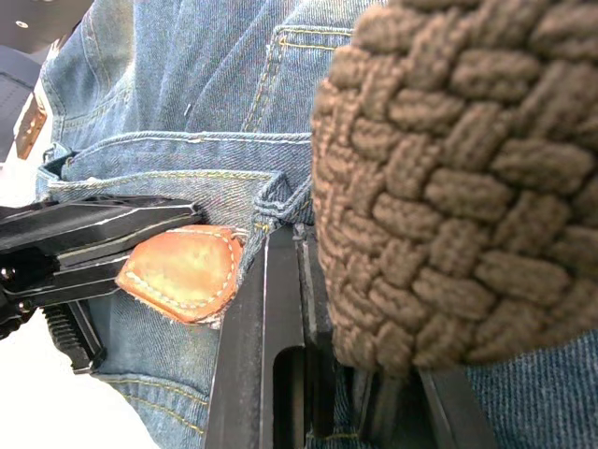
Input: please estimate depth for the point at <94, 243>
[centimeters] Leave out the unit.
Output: 11.6
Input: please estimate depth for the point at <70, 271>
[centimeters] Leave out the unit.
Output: 12.0
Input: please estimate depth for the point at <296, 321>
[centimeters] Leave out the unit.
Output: 6.3
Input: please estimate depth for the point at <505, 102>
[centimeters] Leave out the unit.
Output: 4.7
